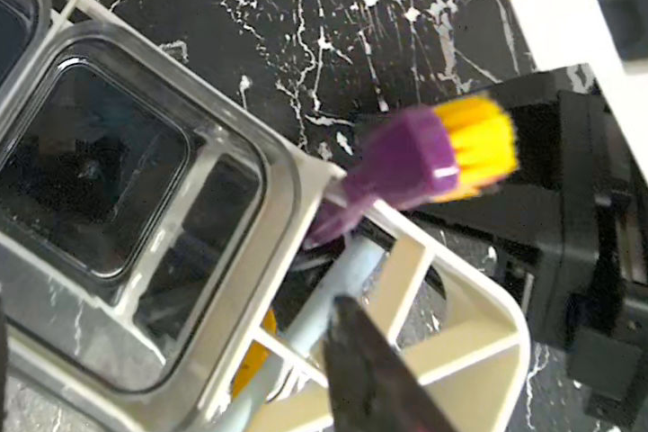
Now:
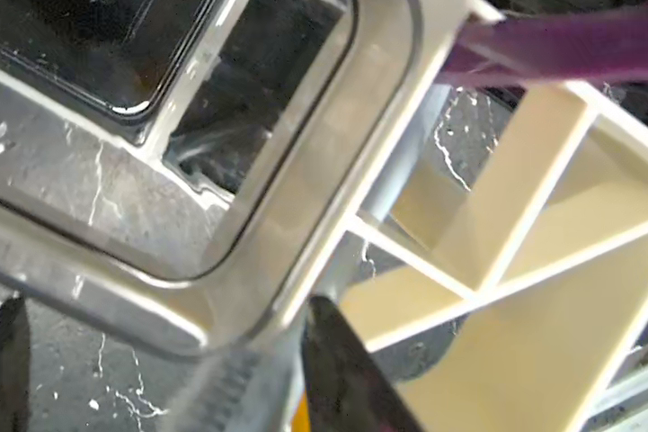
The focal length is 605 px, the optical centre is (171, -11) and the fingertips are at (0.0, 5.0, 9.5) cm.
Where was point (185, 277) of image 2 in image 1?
[137, 391]
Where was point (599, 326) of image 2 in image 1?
out of view
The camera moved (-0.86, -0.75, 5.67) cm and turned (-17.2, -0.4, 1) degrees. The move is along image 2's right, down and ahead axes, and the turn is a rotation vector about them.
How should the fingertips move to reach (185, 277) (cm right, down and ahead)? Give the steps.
Match in image 1: (137, 391)
Lens distortion: small, but non-square pixels can throw off triangulation
Depth ≈ 11.2 cm
Right of the camera ≈ 0.3 cm
Down from the camera ≈ 5.0 cm
Offset = (right, down, depth) − fingertips = (0.3, 5.0, 11.2) − (0.0, 5.0, 9.5) = (0.3, 0.0, 1.7) cm
Between the fingers? no
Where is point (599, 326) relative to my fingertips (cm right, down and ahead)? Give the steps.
Match in image 1: out of view, so can't triangulate
Depth ≈ 12.6 cm
Right of the camera ≈ 9.0 cm
Down from the camera ≈ 6.6 cm
Offset = (right, down, depth) − fingertips = (9.0, 6.6, 12.6) − (0.0, 5.0, 9.5) = (9.0, 1.6, 3.1) cm
Between the fingers? no
